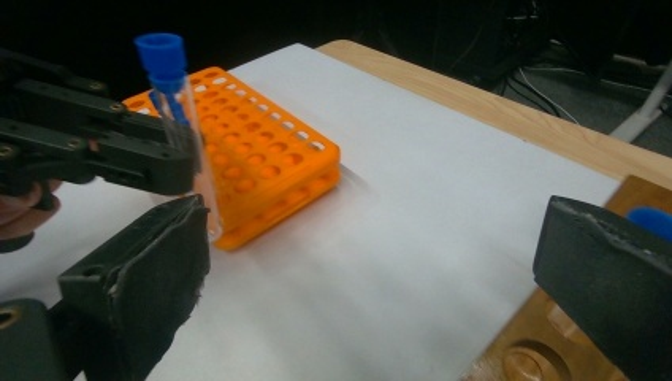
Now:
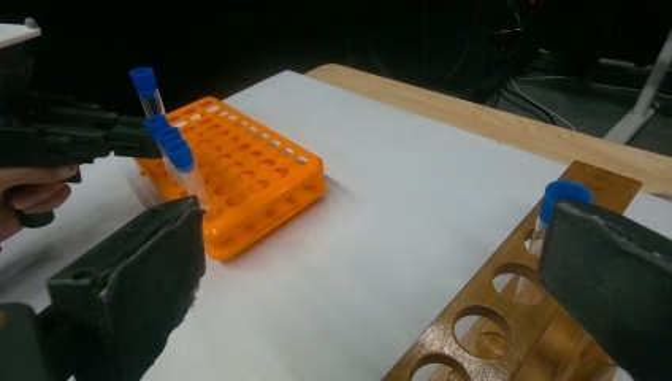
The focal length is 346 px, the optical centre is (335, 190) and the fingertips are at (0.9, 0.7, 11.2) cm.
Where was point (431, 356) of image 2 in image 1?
out of view
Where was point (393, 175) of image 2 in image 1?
[412, 168]
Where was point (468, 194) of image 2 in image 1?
[491, 195]
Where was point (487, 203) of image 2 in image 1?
[512, 207]
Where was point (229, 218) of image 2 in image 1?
[237, 206]
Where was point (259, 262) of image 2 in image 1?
[266, 255]
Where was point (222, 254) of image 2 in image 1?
[229, 244]
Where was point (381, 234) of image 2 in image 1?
[398, 232]
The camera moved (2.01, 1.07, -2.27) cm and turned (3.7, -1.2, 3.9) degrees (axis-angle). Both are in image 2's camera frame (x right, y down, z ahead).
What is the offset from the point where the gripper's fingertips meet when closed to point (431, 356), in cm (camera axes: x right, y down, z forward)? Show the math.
Match in image 1: out of view, so can't triangulate
Depth by eye ≈ 13.9 cm
Right of the camera = (x - centre x) × depth / focal length = (431 - 335) × 13.9 / 346 = 3.9 cm
Down from the camera = (y - centre y) × depth / focal length = (356 - 190) × 13.9 / 346 = 6.7 cm
Offset = (right, down, depth) - fingertips = (3.9, 6.7, 13.9) - (0.9, 0.7, 11.2) = (3.0, 6.0, 2.7) cm
If I closed now, would that point be between the fingertips? no
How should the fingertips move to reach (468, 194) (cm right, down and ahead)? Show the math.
Match in image 1: (491, 195)
Lens distortion: small
Corrected for the turn = (491, 195) rotated by (-3.7, 1.2, -3.9) degrees = (501, 207)
Shift in x = 501 - 468 = 33 px
Pixels from centre = 501 - 335 = 166 px
Depth = (focal length × move right - pixels from centre × move ahead) / shift = (346 × 2.01 - 166 × (-2.27)) / 33 = (695.46 - (-376.82)) / 33 = 1072.28 / 33 = 32.5 cm
Right of the camera = (x - centre x) × depth / focal length = (468 - 335) × 32.5 / 346 = 12.5 cm
Down from the camera = (y - centre y) × depth / focal length = (194 - 190) × 32.5 / 346 = 0.4 cm
Offset = (right, down, depth) - fingertips = (12.5, 0.4, 32.5) - (0.9, 0.7, 11.2) = (11.6, -0.3, 21.3) cm
If I closed now, would that point be between the fingertips? no
